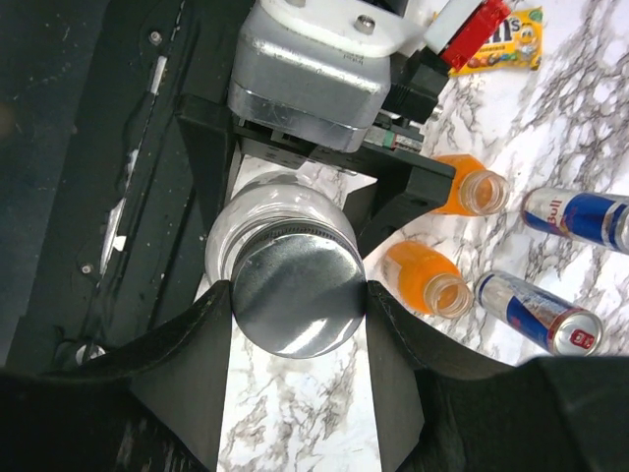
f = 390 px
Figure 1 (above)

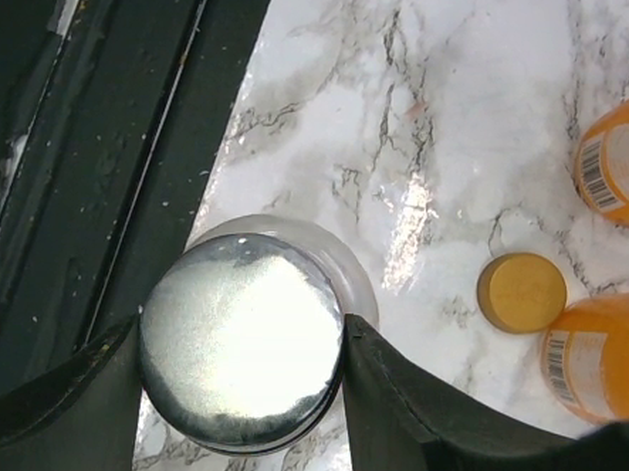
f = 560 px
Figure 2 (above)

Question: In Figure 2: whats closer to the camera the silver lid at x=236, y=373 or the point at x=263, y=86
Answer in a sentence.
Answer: The silver lid at x=236, y=373 is closer to the camera.

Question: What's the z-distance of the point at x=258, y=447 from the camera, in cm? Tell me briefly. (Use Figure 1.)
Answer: 47.5 cm from the camera.

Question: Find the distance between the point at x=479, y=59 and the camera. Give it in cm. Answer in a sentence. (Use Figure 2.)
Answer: It's roughly 30.3 cm from the lens.

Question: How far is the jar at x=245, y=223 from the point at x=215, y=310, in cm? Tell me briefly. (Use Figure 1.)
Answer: About 5.3 cm.

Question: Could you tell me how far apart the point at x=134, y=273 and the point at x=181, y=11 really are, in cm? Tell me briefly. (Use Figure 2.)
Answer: roughly 14.4 cm

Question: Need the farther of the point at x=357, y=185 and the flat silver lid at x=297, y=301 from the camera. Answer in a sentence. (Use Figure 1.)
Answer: I'd go with the point at x=357, y=185.

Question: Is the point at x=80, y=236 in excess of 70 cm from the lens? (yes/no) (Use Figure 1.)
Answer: no

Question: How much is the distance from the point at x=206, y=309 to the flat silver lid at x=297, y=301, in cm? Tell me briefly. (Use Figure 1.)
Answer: About 4.0 cm.

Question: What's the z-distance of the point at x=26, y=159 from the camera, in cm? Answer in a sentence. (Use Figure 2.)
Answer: Its depth is about 28.7 cm.

